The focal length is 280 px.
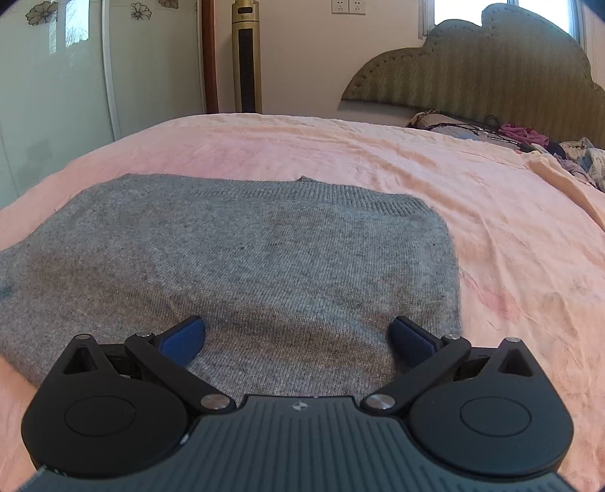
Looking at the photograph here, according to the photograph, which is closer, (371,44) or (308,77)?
(371,44)

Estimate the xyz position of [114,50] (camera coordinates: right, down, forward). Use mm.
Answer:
(-656, -723, 629)

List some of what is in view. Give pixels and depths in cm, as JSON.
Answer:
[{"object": "pink bedsheet", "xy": [491, 212], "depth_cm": 26.0}]

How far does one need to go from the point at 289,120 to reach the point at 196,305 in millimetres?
551

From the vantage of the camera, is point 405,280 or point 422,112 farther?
point 422,112

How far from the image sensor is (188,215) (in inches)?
8.10

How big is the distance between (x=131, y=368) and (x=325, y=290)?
10.2cm

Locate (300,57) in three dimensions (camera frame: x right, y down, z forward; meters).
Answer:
(0.000, -0.954, 1.126)

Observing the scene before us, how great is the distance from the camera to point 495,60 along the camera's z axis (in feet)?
2.775

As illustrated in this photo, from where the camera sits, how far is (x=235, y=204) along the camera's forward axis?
219mm

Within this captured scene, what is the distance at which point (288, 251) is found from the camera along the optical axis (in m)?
0.174

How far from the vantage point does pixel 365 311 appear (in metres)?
0.139

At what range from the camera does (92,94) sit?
61.0 centimetres

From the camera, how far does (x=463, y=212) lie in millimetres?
256

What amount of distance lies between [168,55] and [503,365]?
1415mm

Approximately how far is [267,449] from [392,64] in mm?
1423

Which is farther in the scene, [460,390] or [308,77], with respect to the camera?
[308,77]

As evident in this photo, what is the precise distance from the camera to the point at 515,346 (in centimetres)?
6.8
